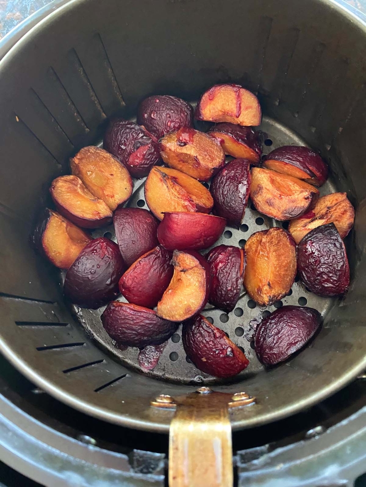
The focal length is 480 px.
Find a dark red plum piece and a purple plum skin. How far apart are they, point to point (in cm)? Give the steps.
Dark red plum piece: pixel (136, 325), depth ≈ 28.4 cm
Purple plum skin: pixel (323, 262), depth ≈ 29.0 cm
Difference in the image plane ≈ 11.9 cm
Depth difference = 29.0 − 28.4 = 0.6 cm
Straight-line distance = √(difference in the image plane² + depth difference²) = √(11.9² + 0.6²) = 11.9 cm
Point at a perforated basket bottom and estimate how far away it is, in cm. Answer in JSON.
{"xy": [222, 320], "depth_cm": 31.2}
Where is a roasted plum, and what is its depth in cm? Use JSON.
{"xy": [269, 265], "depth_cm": 29.6}
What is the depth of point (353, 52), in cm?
26.8
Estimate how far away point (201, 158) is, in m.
0.312
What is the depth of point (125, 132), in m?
0.320
